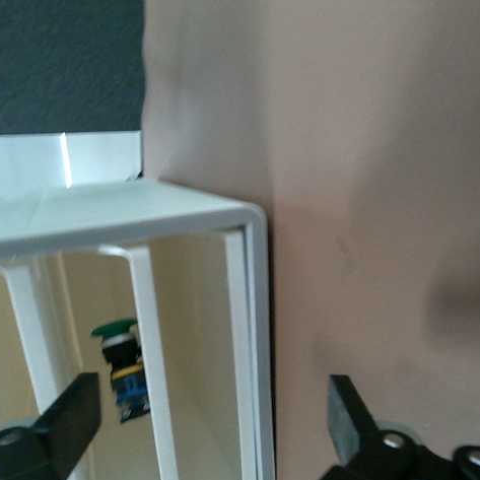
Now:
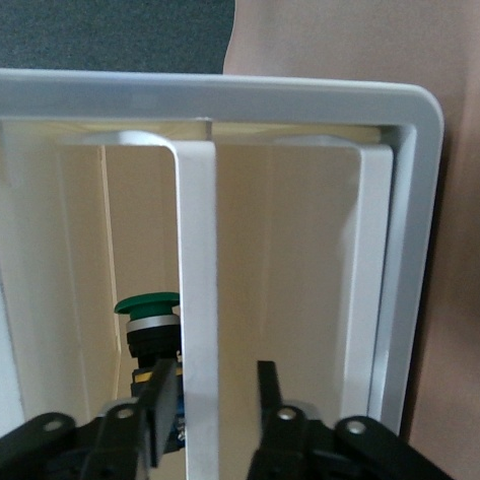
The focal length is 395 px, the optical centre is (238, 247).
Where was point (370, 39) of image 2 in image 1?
[233, 155]
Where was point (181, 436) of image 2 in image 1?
[145, 406]
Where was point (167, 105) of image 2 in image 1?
[124, 235]
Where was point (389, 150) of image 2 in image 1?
[240, 234]
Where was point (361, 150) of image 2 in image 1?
[226, 235]
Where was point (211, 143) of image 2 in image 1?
[147, 247]
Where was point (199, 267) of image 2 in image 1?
[148, 309]
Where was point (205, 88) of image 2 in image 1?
[142, 224]
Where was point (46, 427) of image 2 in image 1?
on the gripper
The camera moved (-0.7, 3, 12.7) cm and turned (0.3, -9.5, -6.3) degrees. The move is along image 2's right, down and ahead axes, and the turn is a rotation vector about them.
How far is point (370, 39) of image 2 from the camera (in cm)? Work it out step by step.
In image 1: (233, 155)
Lens distortion: small
With the camera's turn undone = (233, 155) rotated by (-0.3, 9.5, 6.3) degrees = (309, 160)
Shift in y = 160 - 39 = 121 px
Pixels from centre = 160 - 247 = -87 px
Depth = (focal length * move down - pixels from centre * move ahead) / shift = (395 * 3 - (-87) * 12.7) / 121 = (1185 - (-1104.9)) / 121 = 2289.9 / 121 = 18.9 cm
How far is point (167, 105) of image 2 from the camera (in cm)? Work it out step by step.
In image 1: (124, 235)
Lens distortion: small
With the camera's turn undone = (124, 235) rotated by (-0.3, 9.5, 6.3) degrees = (194, 229)
Shift in y = 229 - 105 = 124 px
Pixels from centre = 229 - 247 = -18 px
Depth = (focal length * move down - pixels from centre * move ahead) / shift = (395 * 3 - (-18) * 12.7) / 124 = (1185 - (-228.6)) / 124 = 1413.6 / 124 = 11.4 cm
